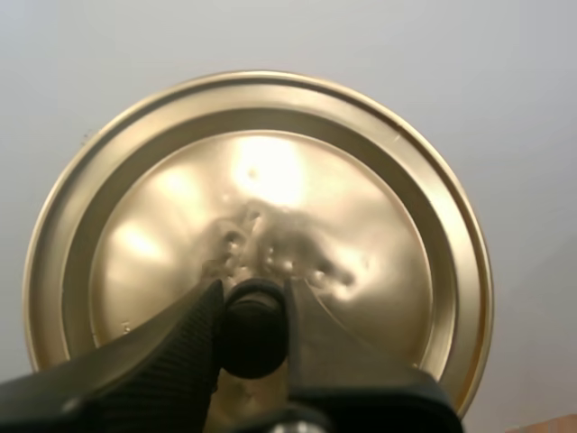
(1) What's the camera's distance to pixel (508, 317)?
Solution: 46.0 centimeters
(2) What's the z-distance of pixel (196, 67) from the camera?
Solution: 31.4 centimeters
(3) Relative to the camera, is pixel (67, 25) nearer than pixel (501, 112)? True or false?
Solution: true
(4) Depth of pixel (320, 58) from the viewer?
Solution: 32.2 centimeters
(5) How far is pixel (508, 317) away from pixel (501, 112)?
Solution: 26.9 centimeters
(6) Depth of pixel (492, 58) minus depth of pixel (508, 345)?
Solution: -12.5 centimeters
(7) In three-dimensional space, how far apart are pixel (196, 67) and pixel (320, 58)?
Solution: 11.3 centimeters
